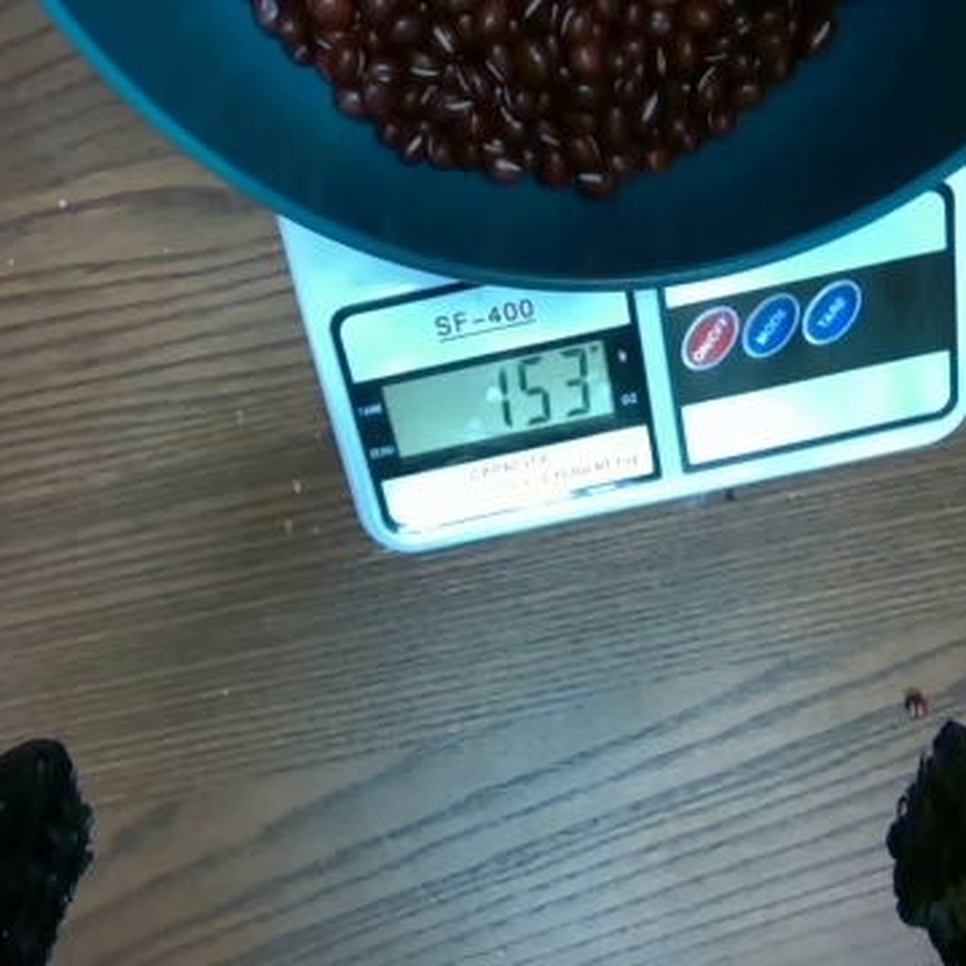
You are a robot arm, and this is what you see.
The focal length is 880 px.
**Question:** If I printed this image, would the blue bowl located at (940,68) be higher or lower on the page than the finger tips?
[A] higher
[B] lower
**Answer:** A

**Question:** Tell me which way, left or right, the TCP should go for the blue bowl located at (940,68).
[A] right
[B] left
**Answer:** A

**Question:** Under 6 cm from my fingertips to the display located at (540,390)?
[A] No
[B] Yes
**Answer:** A

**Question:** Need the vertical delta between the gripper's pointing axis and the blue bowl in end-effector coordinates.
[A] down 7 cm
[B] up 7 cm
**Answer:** B

